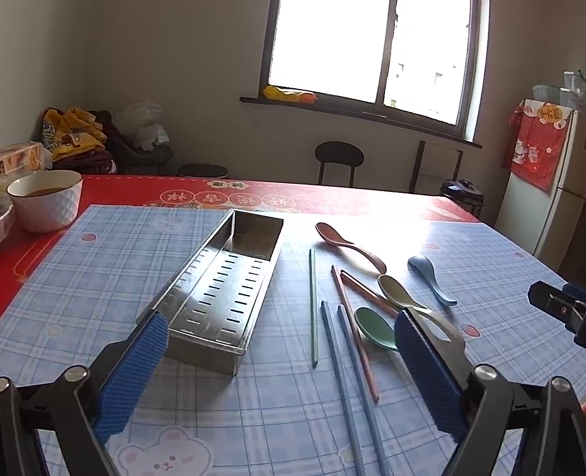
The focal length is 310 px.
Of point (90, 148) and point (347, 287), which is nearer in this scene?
point (347, 287)

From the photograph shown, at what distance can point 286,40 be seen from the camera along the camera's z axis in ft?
4.409

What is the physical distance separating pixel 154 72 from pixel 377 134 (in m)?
1.181

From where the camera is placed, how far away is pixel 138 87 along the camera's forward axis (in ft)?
3.788

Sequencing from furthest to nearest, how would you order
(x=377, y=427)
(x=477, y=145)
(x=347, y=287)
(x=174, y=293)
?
(x=477, y=145)
(x=347, y=287)
(x=174, y=293)
(x=377, y=427)

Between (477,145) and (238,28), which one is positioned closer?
(238,28)

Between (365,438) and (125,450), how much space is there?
0.598ft

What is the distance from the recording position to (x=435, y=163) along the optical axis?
170.2cm

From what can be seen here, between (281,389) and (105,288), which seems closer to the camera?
(281,389)

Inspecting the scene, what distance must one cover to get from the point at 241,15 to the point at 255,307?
55.33 inches

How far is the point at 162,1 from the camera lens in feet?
3.270

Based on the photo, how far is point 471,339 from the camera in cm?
32.0

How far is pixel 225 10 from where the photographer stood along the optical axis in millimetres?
1101

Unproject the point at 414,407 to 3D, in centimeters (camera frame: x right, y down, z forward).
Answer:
(11.1, 15.4, 23.0)

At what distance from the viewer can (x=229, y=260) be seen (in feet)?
1.364

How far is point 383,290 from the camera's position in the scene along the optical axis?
1.234 ft

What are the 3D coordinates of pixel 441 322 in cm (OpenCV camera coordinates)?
(17.5, 10.0, 32.0)

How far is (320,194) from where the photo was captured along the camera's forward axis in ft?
2.471

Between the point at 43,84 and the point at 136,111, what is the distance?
1.362ft

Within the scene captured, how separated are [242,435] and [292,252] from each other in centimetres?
30.2

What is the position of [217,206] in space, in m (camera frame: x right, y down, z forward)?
(-0.149, -0.063, 0.589)

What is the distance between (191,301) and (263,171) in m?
1.228

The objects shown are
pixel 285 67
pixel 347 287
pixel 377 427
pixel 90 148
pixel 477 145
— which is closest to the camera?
pixel 377 427
